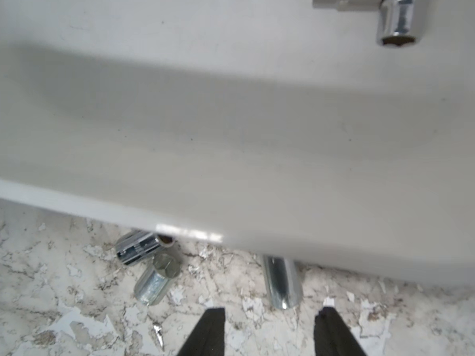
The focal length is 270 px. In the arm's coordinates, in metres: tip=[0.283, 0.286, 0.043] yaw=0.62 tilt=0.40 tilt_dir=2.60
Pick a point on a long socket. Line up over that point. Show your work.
Long socket: at (281, 281)
Spot straight below the gripper: (276, 277)
Error right in the image ≈ 0.002 m
Error up in the image ≈ -0.002 m
Image right, in the arm's axes = (cos(yaw), sin(yaw)) = (cos(0.62), sin(0.62)) = (0.814, 0.581)
Image up, in the arm's axes = (-sin(yaw), cos(yaw)) = (-0.581, 0.814)
Move = error right × image right + error up × image up = 0.002 × (0.814, 0.581) + (-0.002) × (-0.581, 0.814) = (0.003, 0.000) m
Goal = tip + move = (0.283, 0.286) + (0.003, 0.000) = (0.286, 0.286) m
Length of the move = √(0.003² + 0.000²) = 0.003 m
Lined up before moving (within 0.02 m)? 0.003 < 0.02, so yes
